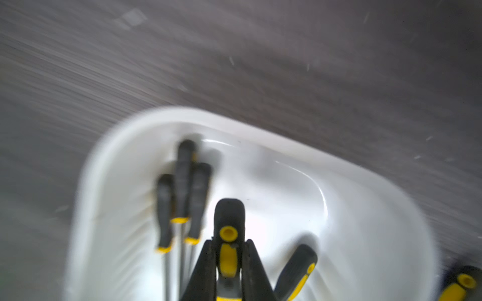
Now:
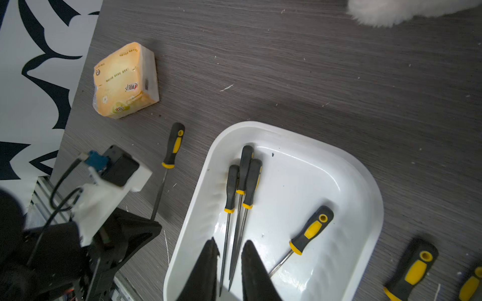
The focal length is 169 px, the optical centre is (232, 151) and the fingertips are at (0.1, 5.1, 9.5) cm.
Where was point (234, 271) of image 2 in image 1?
out of view
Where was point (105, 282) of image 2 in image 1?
out of view
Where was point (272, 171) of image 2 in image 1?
[231, 178]
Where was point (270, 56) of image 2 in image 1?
out of view
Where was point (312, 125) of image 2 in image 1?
[291, 101]
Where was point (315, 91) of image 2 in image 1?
[298, 36]
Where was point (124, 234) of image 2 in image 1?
out of view
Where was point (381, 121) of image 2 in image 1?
[389, 95]
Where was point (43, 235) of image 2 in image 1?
out of view
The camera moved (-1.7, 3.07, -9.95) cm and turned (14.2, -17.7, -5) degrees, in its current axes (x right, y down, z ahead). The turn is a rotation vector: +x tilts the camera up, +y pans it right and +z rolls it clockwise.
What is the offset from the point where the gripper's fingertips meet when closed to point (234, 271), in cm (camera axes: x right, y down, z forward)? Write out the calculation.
Match in image 1: out of view, so can't triangulate
Estimated depth ≈ 23.6 cm
Right of the camera ≈ 0.3 cm
Down from the camera ≈ 15.7 cm
Offset = (right, down, depth) − fingertips = (0.3, 15.7, 23.6) − (0.1, 5.1, 9.5) = (0.2, 10.6, 14.1) cm
If I closed now, would that point be between the fingertips? no
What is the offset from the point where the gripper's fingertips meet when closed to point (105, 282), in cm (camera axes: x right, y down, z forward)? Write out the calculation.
Match in image 1: out of view, so can't triangulate
Estimated depth ≈ 17.5 cm
Right of the camera ≈ -13.2 cm
Down from the camera ≈ 12.7 cm
Offset = (right, down, depth) − fingertips = (-13.2, 12.7, 17.5) − (0.1, 5.1, 9.5) = (-13.3, 7.6, 8.0) cm
If I closed now, would that point be between the fingertips? no
